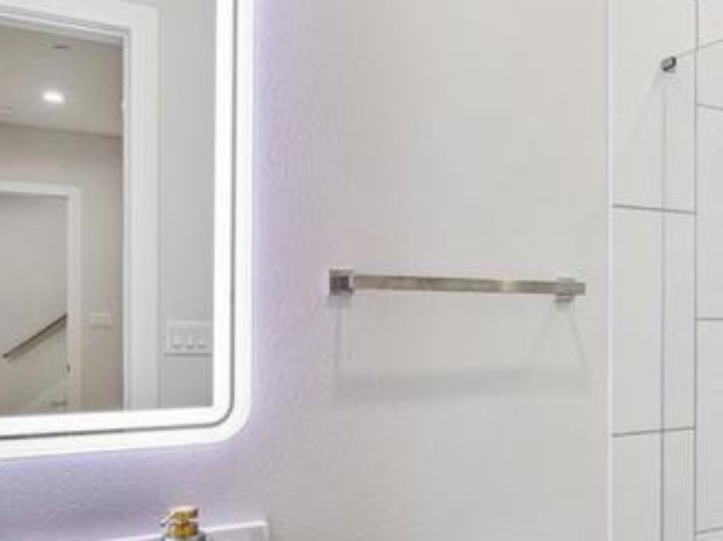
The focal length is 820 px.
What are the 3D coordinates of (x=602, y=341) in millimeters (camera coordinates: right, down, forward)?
(571, 171, 1883)

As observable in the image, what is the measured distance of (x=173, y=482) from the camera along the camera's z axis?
1450mm

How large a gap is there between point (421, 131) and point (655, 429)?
3.00ft

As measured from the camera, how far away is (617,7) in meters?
1.94

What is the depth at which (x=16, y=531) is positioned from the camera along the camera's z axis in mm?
1342

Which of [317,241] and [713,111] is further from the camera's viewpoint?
[713,111]

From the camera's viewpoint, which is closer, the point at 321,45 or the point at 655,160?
the point at 321,45

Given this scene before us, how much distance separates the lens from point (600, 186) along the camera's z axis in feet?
6.26

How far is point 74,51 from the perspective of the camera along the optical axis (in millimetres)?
1487

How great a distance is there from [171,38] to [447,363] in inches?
32.3

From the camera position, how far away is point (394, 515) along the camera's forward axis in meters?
1.63

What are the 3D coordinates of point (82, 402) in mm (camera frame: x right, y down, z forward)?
(-469, 232, 1428)

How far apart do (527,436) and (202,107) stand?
3.17 ft

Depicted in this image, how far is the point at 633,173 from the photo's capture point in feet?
6.37

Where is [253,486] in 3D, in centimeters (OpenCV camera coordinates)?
(-19, 40, 151)

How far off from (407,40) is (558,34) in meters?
0.40

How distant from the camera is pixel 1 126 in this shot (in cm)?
144

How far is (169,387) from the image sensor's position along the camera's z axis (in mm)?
1481

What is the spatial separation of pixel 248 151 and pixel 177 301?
1.00 feet

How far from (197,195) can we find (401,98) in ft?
1.51
